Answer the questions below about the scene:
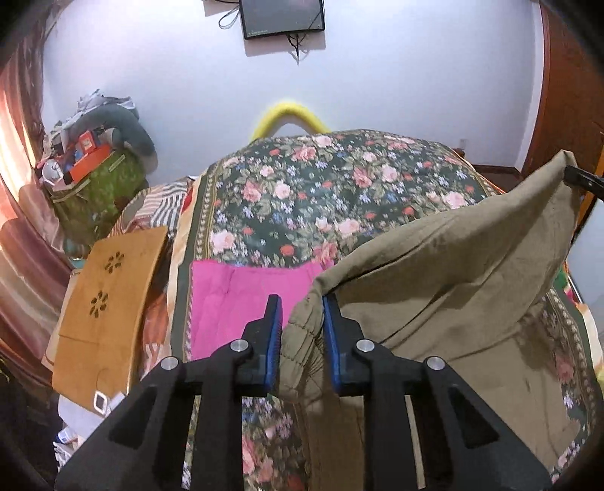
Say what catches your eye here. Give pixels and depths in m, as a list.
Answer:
- floral bedspread (321,189): 0.520 m
- olive pants (453,272): 0.139 m

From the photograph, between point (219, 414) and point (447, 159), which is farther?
point (447, 159)

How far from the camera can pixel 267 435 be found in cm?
20.8

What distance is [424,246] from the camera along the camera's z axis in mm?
123

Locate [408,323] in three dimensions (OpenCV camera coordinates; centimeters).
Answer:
(7.0, 5.3, 13.6)

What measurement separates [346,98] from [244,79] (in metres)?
0.580

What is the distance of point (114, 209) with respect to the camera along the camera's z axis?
95.6 centimetres

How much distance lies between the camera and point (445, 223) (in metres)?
0.127

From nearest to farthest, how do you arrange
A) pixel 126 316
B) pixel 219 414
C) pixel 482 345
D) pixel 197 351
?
pixel 219 414 < pixel 482 345 < pixel 197 351 < pixel 126 316

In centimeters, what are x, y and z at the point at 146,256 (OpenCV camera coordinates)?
(-39.9, 3.4, 49.2)

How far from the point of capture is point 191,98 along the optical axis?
1011mm

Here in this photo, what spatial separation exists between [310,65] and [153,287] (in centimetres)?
123.4

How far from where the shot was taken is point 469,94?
3.445 feet

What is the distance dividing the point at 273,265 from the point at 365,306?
1.024 feet

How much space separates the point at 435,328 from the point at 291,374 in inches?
4.21

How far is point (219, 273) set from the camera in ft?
1.229

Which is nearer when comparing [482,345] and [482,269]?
[482,345]

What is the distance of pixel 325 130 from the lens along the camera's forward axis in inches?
49.10
